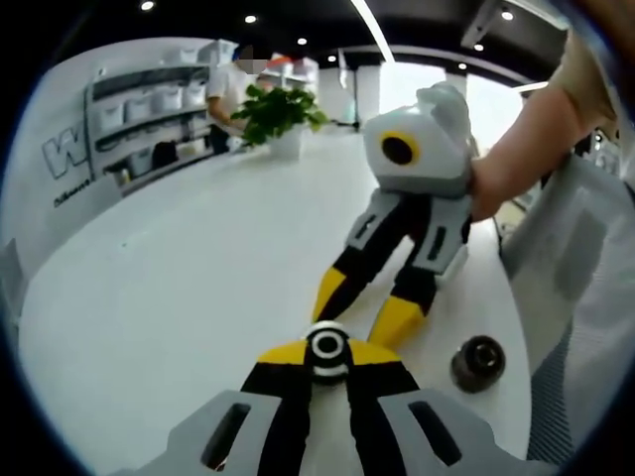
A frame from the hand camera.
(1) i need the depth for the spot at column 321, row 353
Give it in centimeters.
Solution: 11.7
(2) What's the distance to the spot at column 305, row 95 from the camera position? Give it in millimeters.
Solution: 617
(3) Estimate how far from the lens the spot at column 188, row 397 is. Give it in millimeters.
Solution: 96
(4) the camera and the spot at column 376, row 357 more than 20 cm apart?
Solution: No.
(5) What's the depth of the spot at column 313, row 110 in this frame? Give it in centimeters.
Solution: 65.2
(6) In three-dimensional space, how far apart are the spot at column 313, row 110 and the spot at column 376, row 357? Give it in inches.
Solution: 30.8
